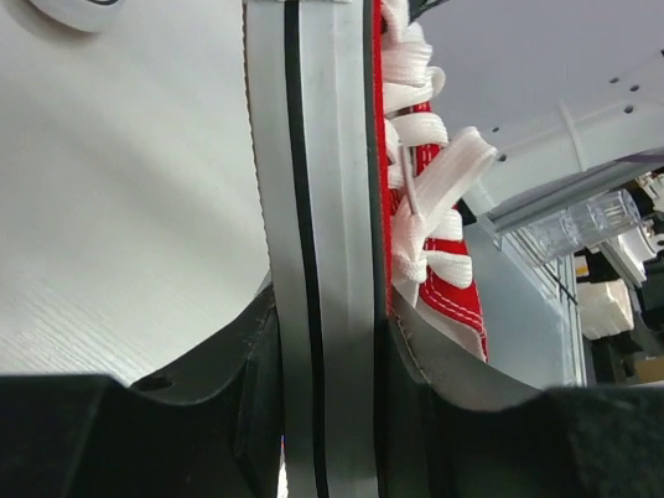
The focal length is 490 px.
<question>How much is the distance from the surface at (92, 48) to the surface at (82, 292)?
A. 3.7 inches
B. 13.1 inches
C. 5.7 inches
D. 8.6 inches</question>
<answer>D. 8.6 inches</answer>
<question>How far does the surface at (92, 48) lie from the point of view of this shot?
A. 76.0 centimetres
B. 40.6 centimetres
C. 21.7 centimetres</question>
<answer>B. 40.6 centimetres</answer>
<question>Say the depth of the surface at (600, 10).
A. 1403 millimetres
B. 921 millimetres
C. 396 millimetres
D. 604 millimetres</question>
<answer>D. 604 millimetres</answer>
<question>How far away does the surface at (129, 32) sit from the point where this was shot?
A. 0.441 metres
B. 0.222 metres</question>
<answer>A. 0.441 metres</answer>
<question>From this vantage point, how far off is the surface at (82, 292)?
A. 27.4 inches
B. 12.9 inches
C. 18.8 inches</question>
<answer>B. 12.9 inches</answer>
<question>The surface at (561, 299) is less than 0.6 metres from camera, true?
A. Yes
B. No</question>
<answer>B. No</answer>
